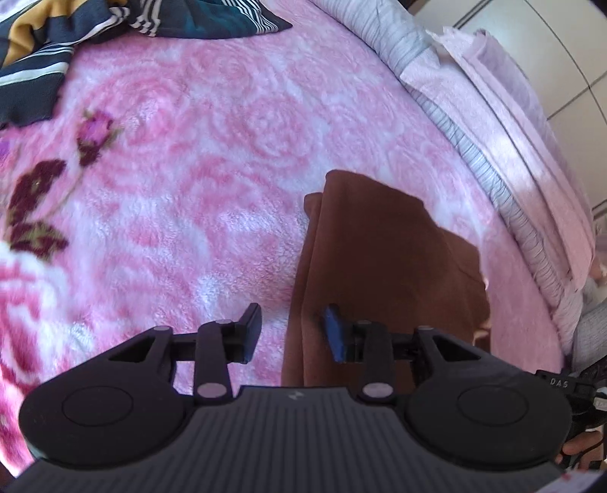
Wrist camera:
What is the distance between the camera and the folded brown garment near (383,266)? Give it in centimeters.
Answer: 20.0 centimeters
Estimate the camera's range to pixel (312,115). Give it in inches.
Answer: 11.6 inches
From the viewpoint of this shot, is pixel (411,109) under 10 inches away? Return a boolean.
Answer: False
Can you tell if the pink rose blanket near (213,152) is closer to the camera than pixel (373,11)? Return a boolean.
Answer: True
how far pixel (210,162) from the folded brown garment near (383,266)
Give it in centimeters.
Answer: 15.0 centimeters
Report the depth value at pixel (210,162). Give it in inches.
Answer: 7.9 inches
